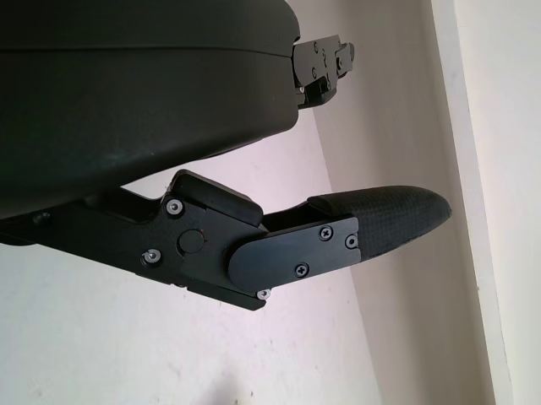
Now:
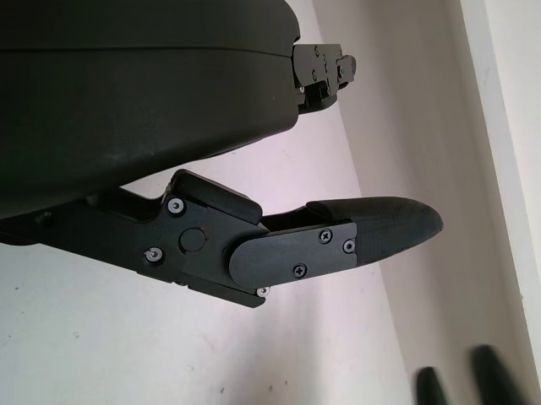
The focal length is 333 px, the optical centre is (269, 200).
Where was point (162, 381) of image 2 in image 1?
out of view
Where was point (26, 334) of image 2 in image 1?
out of view
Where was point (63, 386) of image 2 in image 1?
out of view
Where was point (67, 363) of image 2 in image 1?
out of view
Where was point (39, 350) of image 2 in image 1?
out of view
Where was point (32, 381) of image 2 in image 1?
out of view
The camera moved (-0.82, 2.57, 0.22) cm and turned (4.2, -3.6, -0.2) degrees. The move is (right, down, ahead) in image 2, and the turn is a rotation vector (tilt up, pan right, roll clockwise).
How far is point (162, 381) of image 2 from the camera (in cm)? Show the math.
In image 1: out of view, so can't triangulate
Depth by eye ≈ 12.4 cm
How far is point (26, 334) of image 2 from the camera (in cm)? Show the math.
In image 1: out of view, so can't triangulate
Depth by eye ≈ 9.3 cm
